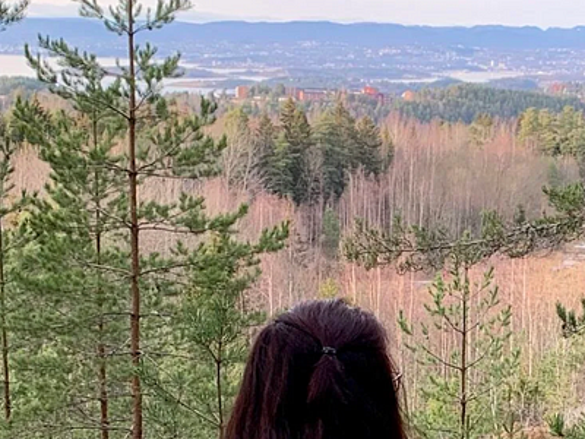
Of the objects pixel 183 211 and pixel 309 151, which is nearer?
pixel 183 211

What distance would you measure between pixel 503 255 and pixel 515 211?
0.90ft

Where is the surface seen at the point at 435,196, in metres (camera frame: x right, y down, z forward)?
(6.51, -1.04, 36.98)

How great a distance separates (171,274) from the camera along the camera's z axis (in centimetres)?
778

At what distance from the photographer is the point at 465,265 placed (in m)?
5.15

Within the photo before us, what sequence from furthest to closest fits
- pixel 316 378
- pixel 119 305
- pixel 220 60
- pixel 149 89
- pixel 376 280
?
1. pixel 220 60
2. pixel 376 280
3. pixel 119 305
4. pixel 149 89
5. pixel 316 378

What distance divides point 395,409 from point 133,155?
563cm

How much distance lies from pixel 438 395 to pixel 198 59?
36.9m

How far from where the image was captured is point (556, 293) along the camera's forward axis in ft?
100

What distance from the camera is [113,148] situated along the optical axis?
7.70m

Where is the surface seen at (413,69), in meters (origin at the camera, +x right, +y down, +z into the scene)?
(11.27, -14.04, 75.79)

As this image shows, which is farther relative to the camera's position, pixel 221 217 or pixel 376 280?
pixel 376 280

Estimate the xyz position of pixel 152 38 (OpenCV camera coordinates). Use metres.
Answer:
(-1.06, -1.42, 6.79)

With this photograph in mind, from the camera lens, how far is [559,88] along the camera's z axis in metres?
53.8

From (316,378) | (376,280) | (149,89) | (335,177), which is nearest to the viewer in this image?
(316,378)

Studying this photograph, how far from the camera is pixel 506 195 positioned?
3206 centimetres

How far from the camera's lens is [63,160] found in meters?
7.11

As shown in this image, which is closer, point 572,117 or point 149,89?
point 149,89

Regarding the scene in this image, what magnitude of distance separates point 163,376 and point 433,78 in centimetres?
6662

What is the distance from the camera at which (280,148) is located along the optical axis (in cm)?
3554

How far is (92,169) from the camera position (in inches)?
288

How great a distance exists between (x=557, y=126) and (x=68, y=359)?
32.1 meters

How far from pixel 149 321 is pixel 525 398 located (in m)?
5.57
